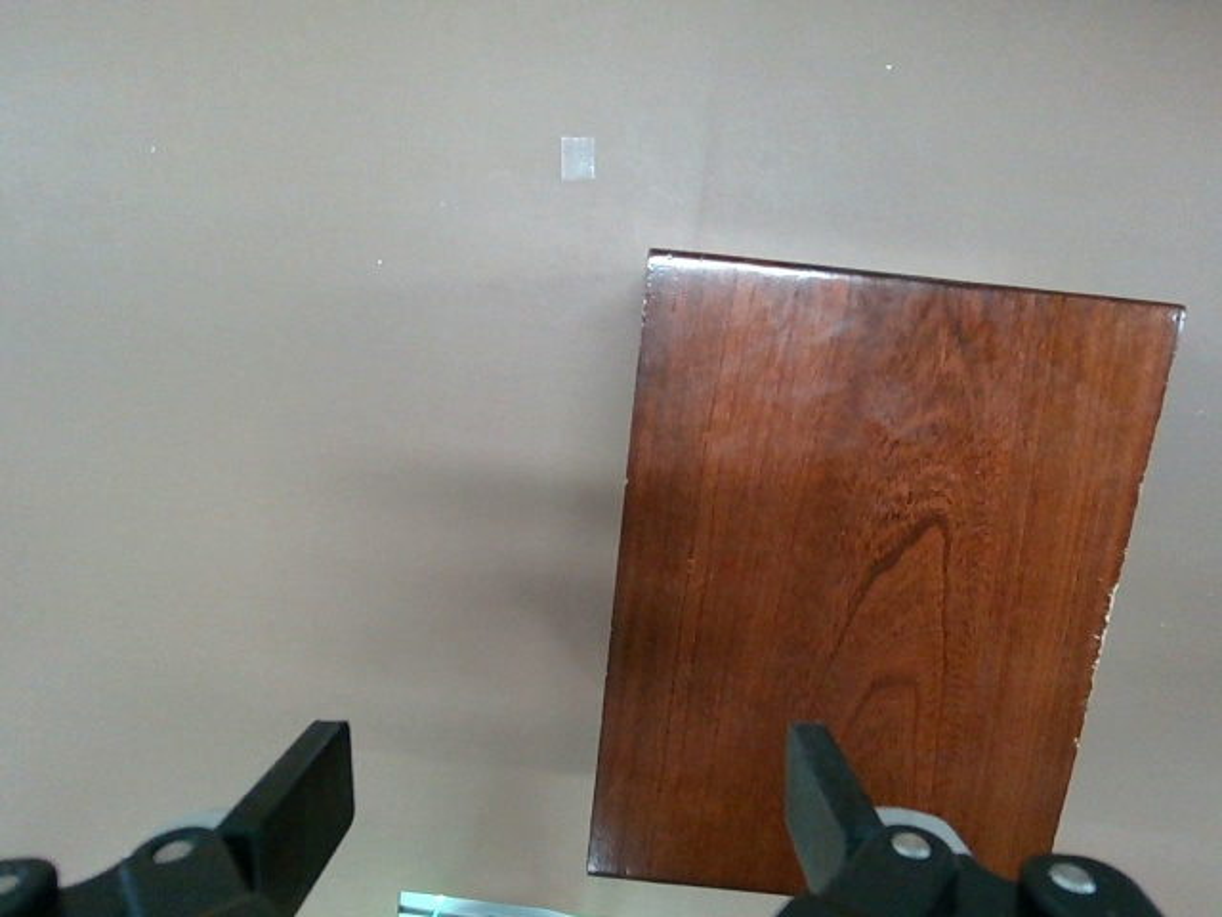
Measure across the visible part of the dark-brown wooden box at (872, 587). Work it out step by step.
Actual size ≈ 25.2 cm
Opposite edges: (619, 561), (1107, 612)
Apparent size = √((1107 − 619)² + (612 − 561)²) = 491 px
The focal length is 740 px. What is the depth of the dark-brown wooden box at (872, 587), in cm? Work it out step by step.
Distance = focal length × actual size ÷ apparent size = 740 × 25.2 ÷ 491 = 38.0 cm
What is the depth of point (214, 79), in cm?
53.3
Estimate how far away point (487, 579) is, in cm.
60.3
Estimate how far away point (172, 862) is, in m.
0.10
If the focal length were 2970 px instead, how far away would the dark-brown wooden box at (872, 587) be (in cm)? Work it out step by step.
Distance = focal length × actual size ÷ apparent size = 2970 × 25.2 ÷ 491 = 152.4 cm
